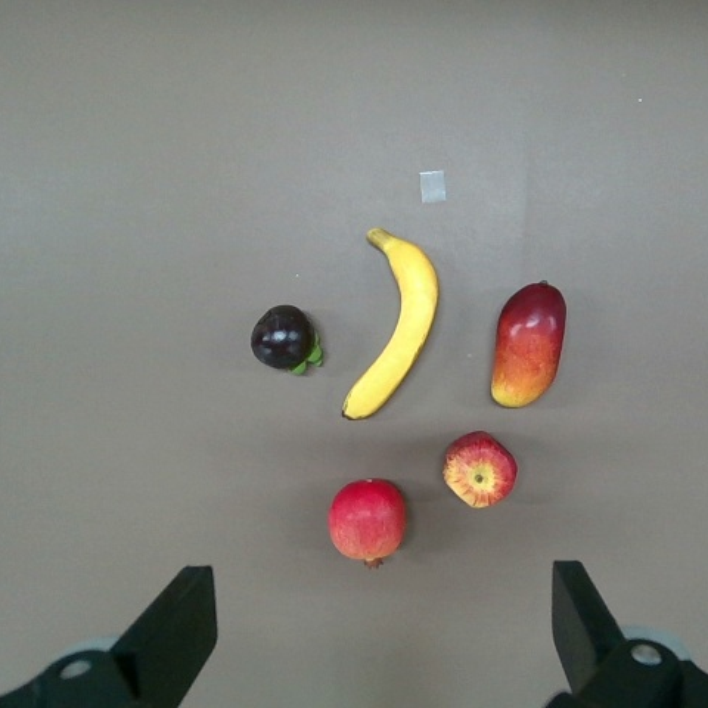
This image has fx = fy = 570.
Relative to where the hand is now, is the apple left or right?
Right.
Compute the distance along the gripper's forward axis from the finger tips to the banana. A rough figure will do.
~390 millimeters.
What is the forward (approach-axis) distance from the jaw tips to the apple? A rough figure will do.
~363 millimeters.
